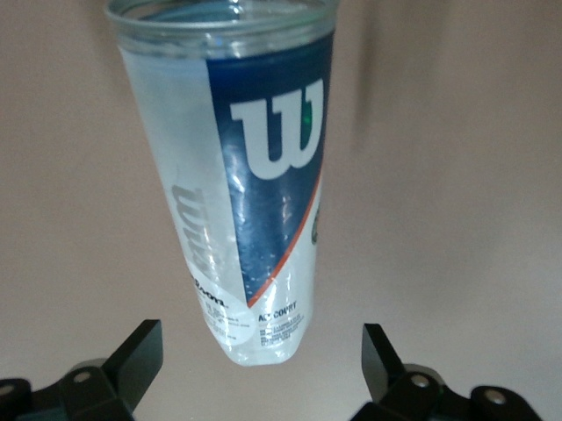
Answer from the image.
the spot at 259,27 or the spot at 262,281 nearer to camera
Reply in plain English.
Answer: Looks like the spot at 259,27.
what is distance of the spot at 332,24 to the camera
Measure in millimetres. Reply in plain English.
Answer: Looks like 148 millimetres.
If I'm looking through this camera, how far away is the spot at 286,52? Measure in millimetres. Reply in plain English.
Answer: It's 97 millimetres away.
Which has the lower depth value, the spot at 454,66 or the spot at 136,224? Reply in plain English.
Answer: The spot at 454,66 is closest.
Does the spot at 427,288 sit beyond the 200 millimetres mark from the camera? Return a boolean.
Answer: True
